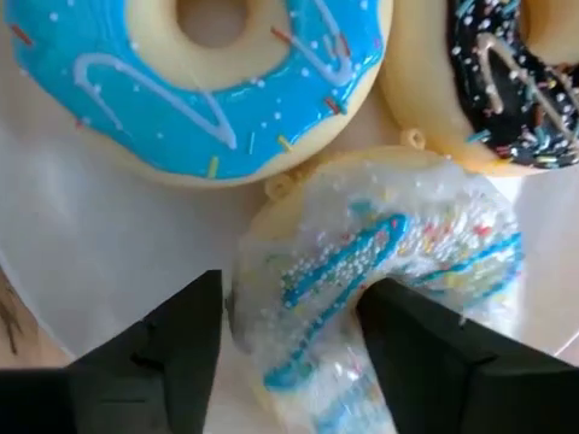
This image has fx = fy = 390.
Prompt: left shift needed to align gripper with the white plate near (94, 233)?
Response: yes

